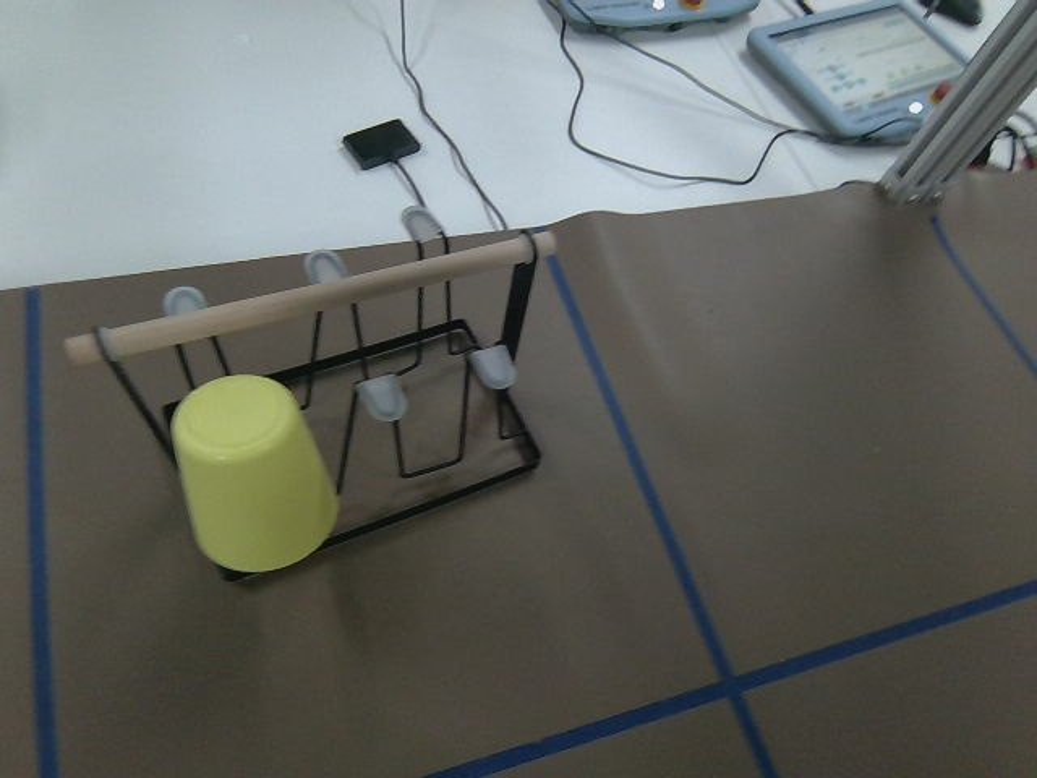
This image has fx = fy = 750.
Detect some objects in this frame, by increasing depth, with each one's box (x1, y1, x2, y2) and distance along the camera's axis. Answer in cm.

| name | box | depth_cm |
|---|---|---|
| yellow cup | [172, 374, 337, 572] | 36.2 |
| black metal cup rack | [94, 232, 541, 580] | 55.9 |
| small black box | [344, 118, 420, 170] | 82.0 |

